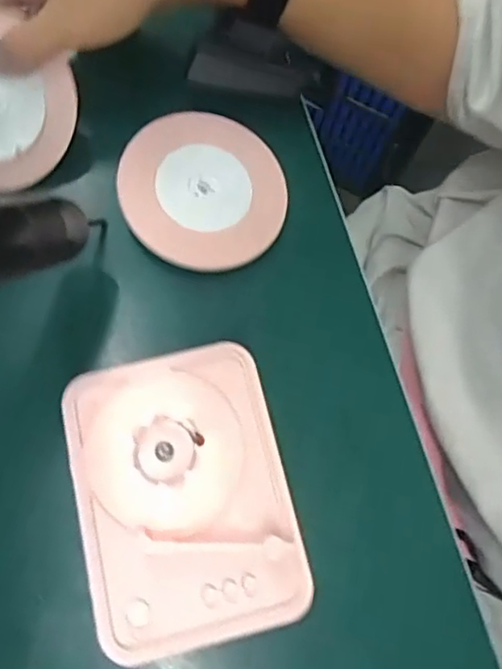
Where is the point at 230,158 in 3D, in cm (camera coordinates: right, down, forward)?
(-1.3, -10.9, 38.4)

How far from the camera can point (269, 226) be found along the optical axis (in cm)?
37.9

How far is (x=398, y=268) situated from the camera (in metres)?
0.495

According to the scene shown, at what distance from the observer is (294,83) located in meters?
0.370

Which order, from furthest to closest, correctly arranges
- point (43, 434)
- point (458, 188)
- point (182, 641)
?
point (43, 434) > point (458, 188) > point (182, 641)

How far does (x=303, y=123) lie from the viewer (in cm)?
40.1

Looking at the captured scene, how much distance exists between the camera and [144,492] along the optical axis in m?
0.310

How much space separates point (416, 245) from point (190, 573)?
310 millimetres

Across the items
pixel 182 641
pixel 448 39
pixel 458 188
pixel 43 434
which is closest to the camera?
pixel 182 641

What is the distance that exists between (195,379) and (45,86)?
19.0 centimetres

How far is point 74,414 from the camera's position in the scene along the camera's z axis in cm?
31.2

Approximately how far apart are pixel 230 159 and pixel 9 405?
499mm

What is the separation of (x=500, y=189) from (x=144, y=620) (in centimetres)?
34.7

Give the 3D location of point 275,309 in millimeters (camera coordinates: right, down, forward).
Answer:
(14, -16, 388)

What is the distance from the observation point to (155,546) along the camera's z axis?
296mm

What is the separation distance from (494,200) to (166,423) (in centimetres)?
27.9

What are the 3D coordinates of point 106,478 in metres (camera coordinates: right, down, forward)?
(-0.068, 0.066, 0.309)

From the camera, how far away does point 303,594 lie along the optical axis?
0.304 metres

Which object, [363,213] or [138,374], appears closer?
[138,374]

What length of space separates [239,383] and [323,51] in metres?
0.208

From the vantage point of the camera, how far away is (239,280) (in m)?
0.383

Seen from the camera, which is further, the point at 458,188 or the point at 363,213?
the point at 363,213

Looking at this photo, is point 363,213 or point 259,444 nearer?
point 259,444
